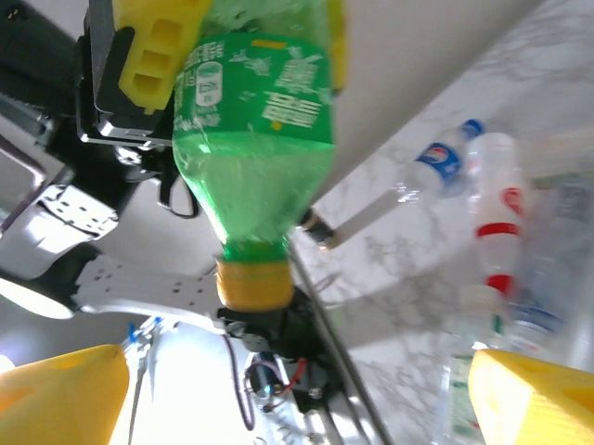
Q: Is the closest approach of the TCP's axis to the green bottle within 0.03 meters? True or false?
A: False
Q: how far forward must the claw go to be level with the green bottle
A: Approximately 0.049 meters
